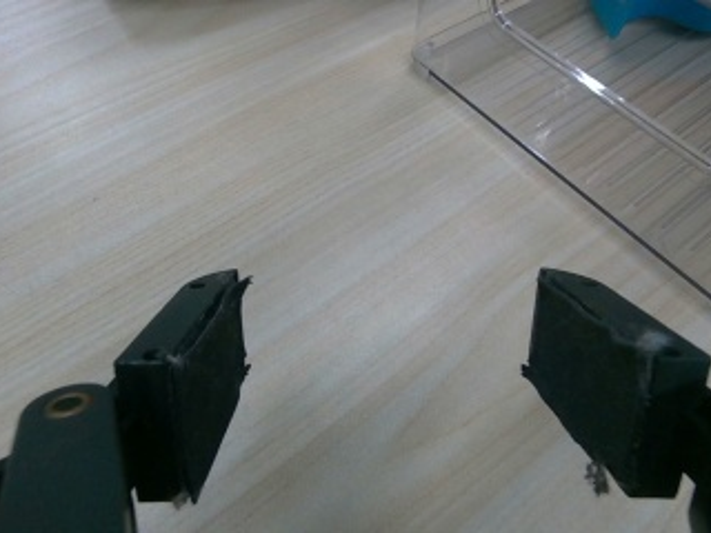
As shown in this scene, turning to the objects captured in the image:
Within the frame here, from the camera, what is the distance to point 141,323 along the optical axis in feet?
0.439

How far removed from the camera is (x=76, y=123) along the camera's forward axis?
0.172m

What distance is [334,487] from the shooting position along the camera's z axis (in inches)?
4.53

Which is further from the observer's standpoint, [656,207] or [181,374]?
[656,207]

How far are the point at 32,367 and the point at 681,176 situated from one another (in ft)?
0.702

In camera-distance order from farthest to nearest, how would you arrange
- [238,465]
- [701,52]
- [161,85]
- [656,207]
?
[701,52] → [161,85] → [656,207] → [238,465]

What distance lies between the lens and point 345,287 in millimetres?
142

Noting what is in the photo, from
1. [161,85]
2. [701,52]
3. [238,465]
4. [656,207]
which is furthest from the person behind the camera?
[701,52]

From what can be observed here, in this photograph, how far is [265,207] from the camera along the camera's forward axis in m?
0.156

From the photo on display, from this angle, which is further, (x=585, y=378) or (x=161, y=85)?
(x=161, y=85)

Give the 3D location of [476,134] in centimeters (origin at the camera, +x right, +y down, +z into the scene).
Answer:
(4.4, -4.8, 17.7)

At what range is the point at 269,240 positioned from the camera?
0.150m

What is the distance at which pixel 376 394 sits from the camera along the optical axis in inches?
4.99

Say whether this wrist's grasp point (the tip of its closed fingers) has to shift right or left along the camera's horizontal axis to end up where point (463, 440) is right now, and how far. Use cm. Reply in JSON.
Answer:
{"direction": "right", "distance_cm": 1.9}

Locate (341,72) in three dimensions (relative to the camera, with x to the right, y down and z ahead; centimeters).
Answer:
(-0.6, -7.7, 19.1)

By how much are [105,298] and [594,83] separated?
0.195m

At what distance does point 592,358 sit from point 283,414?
78 mm

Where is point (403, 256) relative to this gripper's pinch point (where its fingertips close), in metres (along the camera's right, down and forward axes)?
(0.006, -0.011, 0.035)

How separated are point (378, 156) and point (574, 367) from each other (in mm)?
111

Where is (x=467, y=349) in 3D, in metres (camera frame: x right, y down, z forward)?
(0.031, 0.023, 0.134)

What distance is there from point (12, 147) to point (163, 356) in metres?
0.144

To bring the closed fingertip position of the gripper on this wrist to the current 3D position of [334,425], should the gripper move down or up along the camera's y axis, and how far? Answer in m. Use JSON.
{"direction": "down", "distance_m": 0.033}

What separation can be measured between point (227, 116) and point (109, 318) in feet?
0.277

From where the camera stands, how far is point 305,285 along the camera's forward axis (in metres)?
0.142

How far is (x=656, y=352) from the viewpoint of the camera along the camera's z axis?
6.1 cm

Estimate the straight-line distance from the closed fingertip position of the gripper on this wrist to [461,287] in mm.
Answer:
38

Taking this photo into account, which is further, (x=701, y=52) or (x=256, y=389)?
(x=701, y=52)
